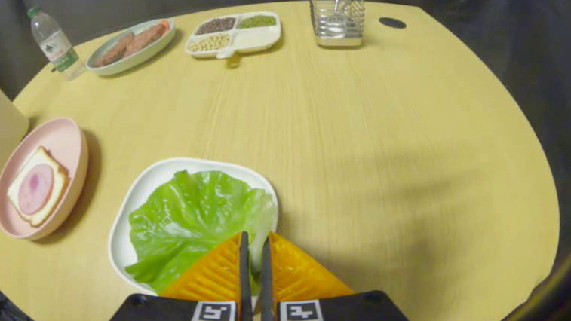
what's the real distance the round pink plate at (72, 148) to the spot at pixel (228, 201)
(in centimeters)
26.0 cm
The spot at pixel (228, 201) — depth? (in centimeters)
17.6 cm
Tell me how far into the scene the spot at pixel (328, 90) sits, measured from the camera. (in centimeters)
29.4 cm
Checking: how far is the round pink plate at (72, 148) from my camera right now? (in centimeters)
24.5 cm
